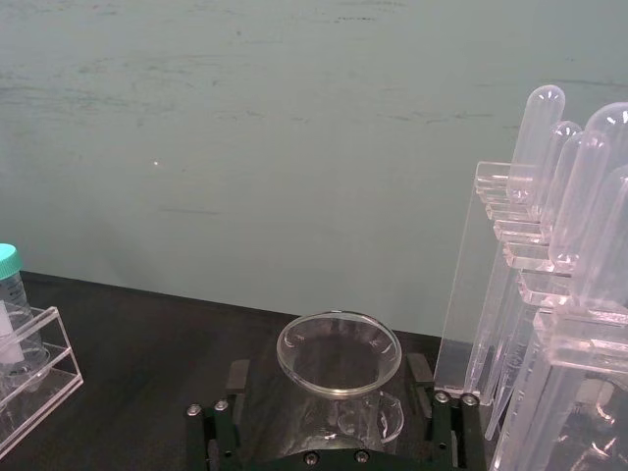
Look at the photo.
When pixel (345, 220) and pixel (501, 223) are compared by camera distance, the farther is pixel (345, 220).
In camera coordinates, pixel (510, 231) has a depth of 0.16 m.
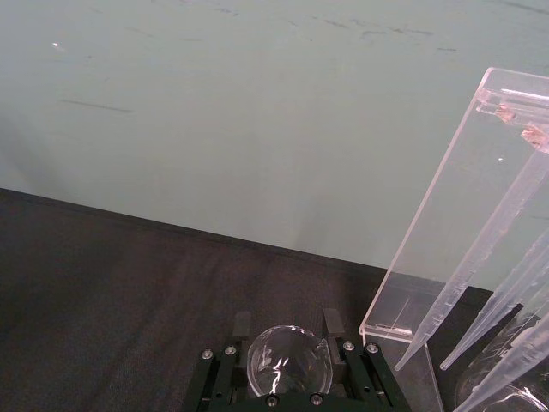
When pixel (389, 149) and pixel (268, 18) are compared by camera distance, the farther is pixel (389, 149).
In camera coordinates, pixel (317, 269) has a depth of 0.29 m.
